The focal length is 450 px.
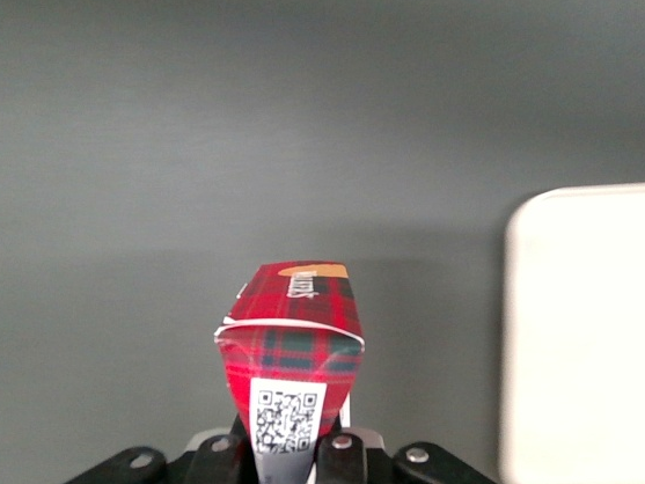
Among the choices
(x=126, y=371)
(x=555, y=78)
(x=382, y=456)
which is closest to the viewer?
(x=382, y=456)

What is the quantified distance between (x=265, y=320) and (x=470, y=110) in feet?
0.910

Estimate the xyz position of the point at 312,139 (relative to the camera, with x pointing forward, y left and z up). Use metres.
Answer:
(0.341, 0.008, 0.077)

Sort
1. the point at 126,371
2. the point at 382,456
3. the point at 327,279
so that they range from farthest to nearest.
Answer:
the point at 126,371 > the point at 327,279 > the point at 382,456

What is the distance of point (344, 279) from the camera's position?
0.529 ft

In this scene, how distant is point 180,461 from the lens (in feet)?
0.375

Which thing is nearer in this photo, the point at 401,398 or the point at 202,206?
the point at 202,206

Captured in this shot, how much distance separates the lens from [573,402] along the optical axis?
371 millimetres

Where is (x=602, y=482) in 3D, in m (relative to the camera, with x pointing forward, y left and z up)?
(0.383, -0.245, -0.210)

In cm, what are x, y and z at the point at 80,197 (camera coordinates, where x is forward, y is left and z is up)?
(34.5, 18.6, 3.4)

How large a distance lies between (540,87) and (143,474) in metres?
0.354

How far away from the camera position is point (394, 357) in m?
0.367

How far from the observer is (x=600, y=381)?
0.368 m

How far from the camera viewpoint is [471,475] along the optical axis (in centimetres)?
9.9

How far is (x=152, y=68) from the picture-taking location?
1.087ft

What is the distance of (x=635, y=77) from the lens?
0.337 m

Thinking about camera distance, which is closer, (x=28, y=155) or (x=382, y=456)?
(x=382, y=456)

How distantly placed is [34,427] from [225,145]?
289mm

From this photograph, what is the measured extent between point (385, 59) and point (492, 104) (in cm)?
8.7

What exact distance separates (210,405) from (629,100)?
40.7cm

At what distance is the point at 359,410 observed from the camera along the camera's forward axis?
374 millimetres

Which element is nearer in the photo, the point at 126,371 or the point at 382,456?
the point at 382,456

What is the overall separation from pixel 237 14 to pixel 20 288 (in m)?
0.271
